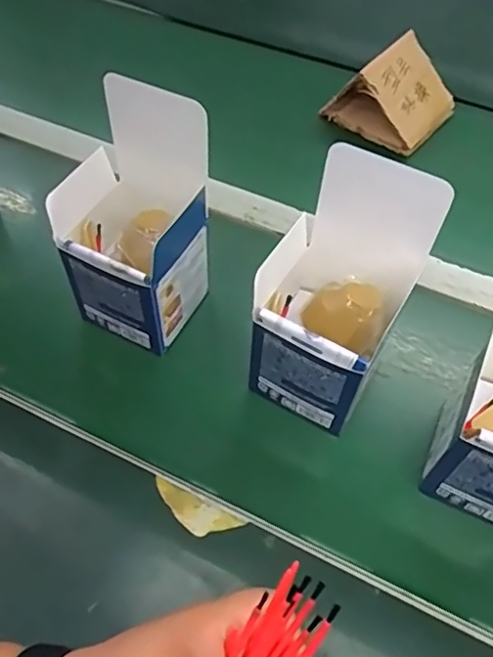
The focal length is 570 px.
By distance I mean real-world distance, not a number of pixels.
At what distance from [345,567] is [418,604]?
50 millimetres

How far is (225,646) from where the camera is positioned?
0.290 meters

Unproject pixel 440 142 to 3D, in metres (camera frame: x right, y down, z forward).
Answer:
(0.227, -0.218, 0.673)

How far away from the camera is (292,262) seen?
40.5cm

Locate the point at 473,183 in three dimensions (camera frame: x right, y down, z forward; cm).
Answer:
(27.7, -17.7, 70.3)

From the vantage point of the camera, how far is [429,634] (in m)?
0.356

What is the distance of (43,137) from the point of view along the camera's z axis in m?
0.690

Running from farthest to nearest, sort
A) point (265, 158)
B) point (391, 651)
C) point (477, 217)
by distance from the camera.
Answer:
1. point (265, 158)
2. point (477, 217)
3. point (391, 651)

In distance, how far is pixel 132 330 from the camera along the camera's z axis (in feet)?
1.514

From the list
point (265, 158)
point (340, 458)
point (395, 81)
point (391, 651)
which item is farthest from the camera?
point (265, 158)

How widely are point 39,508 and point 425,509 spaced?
0.928ft

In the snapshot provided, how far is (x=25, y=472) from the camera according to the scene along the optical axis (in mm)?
410

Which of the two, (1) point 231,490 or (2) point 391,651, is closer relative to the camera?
(2) point 391,651

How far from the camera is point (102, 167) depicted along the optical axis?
0.429 m

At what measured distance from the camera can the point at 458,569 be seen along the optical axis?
0.418m

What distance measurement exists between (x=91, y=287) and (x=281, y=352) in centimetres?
15.9

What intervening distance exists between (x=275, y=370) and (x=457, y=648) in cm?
20.7

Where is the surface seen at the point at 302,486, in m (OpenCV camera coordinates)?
(0.045, 0.125, 0.454)

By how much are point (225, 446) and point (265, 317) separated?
0.475 feet

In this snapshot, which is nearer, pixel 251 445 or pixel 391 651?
pixel 391 651

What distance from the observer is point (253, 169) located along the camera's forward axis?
1.002 meters

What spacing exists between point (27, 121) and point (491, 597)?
646 millimetres
